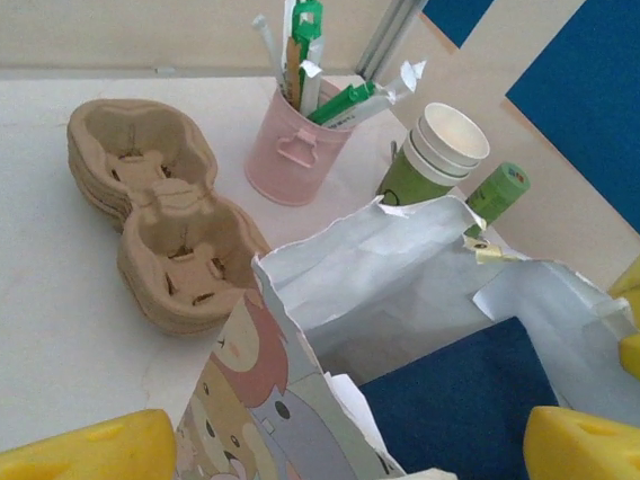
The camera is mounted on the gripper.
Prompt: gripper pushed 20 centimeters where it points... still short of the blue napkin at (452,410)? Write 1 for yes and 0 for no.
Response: 0

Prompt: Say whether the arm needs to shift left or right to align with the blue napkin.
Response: right

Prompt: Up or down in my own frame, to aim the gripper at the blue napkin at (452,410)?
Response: down

